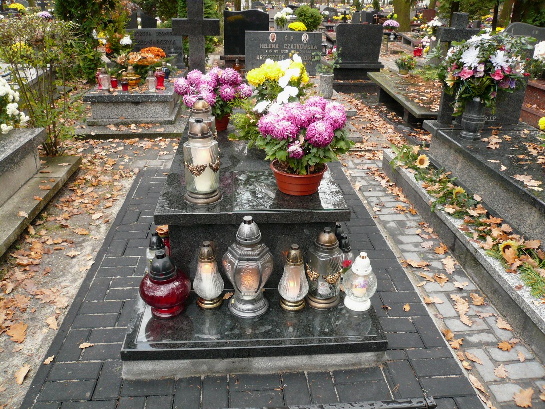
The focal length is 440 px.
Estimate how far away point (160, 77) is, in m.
5.067
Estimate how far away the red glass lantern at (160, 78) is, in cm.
512.8
